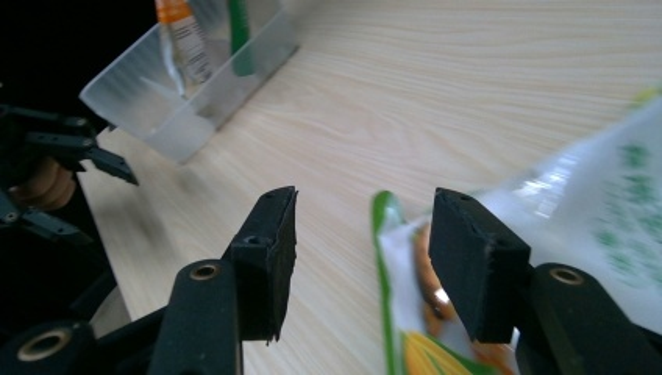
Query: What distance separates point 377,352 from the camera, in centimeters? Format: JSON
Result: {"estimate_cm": 17.8}
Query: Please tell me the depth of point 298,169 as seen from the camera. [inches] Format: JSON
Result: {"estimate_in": 11.5}
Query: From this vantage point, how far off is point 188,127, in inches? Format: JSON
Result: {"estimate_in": 14.4}
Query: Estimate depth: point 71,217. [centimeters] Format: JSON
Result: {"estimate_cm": 102.7}
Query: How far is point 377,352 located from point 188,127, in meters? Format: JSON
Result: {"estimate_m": 0.300}
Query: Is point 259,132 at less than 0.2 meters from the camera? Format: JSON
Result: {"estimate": false}
